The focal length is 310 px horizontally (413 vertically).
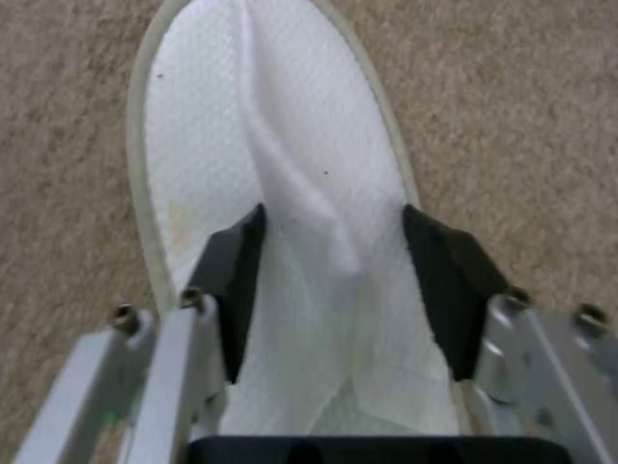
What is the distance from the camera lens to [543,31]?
15.3cm

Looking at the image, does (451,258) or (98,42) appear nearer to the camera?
(451,258)

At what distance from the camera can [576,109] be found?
0.146 m

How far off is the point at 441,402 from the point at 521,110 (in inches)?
4.24

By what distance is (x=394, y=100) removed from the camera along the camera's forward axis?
0.147m

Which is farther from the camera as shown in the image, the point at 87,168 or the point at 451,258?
the point at 87,168

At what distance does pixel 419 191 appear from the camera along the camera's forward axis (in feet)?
0.461

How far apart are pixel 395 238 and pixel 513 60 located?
90 mm

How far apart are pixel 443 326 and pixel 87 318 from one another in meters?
0.139

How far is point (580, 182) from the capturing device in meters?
0.140

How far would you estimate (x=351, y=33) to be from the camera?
15.2cm

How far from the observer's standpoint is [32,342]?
0.424ft

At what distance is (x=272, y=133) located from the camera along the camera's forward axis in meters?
0.138

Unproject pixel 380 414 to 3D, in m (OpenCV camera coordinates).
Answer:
(0.030, 0.057, 0.131)

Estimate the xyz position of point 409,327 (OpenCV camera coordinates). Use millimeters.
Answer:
(43, 31, 135)

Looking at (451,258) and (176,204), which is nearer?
(451,258)

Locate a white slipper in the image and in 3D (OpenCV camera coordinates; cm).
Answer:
(270,129), at (-1.7, -3.4, 13.8)
